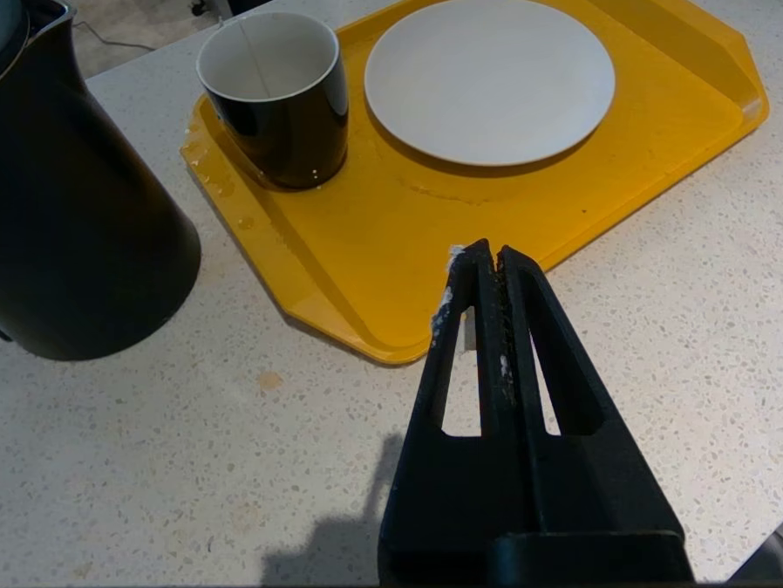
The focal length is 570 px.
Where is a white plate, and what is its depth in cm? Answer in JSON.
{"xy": [489, 79], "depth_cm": 49.0}
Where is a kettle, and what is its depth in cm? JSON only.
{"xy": [15, 192], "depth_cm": 27.4}
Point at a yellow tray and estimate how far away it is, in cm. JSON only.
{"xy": [354, 252], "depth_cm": 41.2}
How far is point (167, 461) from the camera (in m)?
0.342
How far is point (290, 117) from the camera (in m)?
0.370
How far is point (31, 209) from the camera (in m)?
0.285
